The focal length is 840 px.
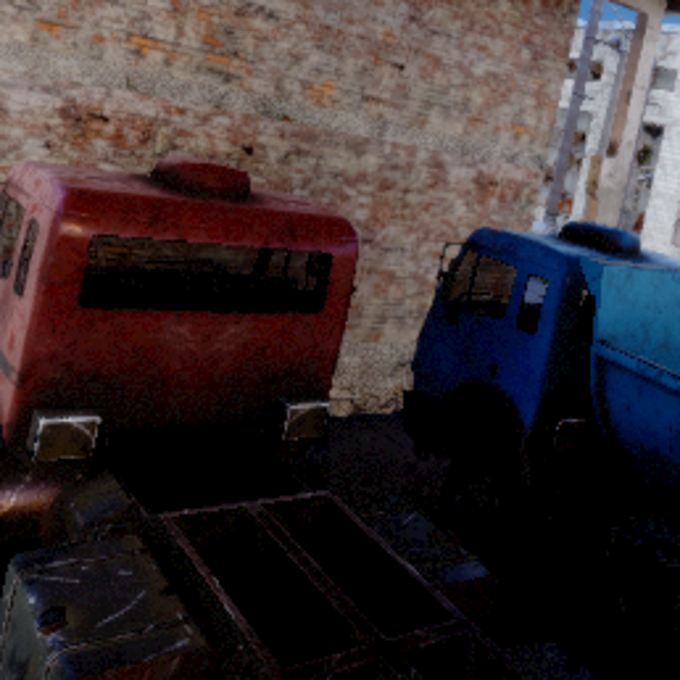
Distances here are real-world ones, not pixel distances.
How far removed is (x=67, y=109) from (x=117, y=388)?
435 centimetres

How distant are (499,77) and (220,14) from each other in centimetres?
485

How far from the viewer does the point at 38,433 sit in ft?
24.5

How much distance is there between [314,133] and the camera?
480 inches

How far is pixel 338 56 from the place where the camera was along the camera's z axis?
11.9m

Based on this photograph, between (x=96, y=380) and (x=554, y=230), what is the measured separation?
34.1 m

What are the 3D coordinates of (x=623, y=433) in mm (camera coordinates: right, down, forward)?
(2971, 954, 8758)

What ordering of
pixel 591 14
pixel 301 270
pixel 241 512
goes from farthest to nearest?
pixel 591 14
pixel 301 270
pixel 241 512

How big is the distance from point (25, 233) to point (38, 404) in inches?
54.9

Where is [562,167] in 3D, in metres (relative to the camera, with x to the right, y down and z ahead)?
(10.53, -8.18, 38.26)

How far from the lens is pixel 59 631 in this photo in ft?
19.2

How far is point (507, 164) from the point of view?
14.1m

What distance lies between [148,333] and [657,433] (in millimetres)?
4826

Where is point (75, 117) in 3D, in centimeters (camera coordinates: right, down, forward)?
(-309, -275, 1065)

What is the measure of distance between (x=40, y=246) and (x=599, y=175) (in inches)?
395

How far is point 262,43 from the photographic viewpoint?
11.4 metres

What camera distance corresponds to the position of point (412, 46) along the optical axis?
12.4 metres

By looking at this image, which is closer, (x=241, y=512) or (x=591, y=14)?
(x=241, y=512)

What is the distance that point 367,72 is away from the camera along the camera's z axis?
12.2 m

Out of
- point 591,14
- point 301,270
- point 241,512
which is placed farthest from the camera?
point 591,14

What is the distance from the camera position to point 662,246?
34.7m

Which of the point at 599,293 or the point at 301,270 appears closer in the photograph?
the point at 599,293

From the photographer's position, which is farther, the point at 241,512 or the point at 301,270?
the point at 301,270
